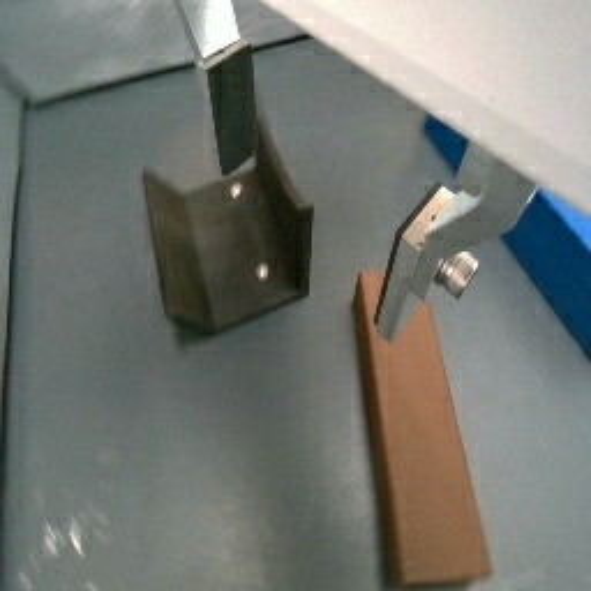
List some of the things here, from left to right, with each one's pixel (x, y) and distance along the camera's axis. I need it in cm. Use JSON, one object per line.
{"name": "dark metal bracket", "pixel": [234, 250], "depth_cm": 30.4}
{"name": "brown rectangular block", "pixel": [430, 509], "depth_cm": 19.5}
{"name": "blue block", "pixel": [550, 241], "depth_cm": 27.2}

